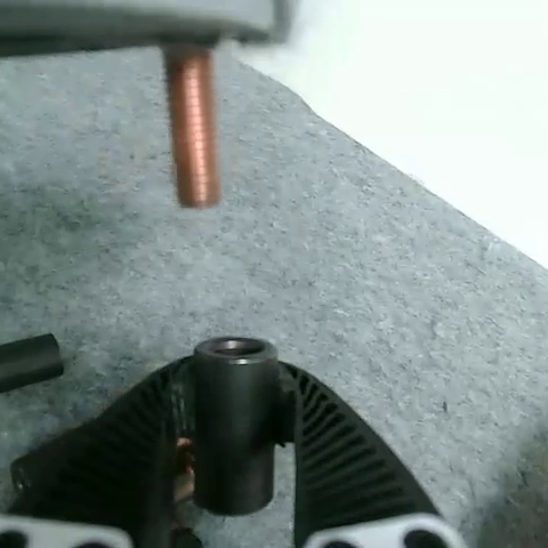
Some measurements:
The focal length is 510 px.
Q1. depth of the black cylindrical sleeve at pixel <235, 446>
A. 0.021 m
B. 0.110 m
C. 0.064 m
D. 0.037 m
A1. B

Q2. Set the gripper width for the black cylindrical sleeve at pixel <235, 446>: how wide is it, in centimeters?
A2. 1.7 cm

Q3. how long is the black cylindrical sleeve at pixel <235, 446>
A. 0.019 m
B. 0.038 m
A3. B

